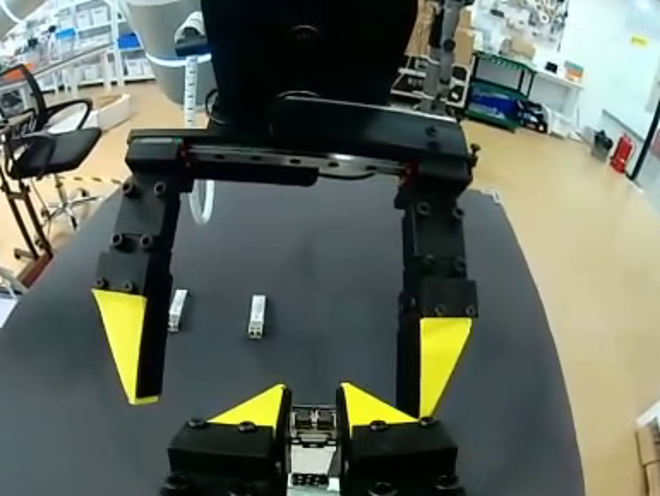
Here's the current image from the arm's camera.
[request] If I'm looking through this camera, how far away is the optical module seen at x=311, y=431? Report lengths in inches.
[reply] Maybe 3.8 inches.
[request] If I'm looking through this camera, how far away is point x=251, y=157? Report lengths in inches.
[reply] Maybe 5.3 inches.
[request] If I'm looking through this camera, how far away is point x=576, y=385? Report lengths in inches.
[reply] Maybe 45.2 inches.
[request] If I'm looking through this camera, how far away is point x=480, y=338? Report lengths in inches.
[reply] Maybe 14.9 inches.
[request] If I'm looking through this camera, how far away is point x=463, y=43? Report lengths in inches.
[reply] Maybe 104.5 inches.
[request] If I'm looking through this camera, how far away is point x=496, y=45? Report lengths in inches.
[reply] Maybe 129.0 inches.
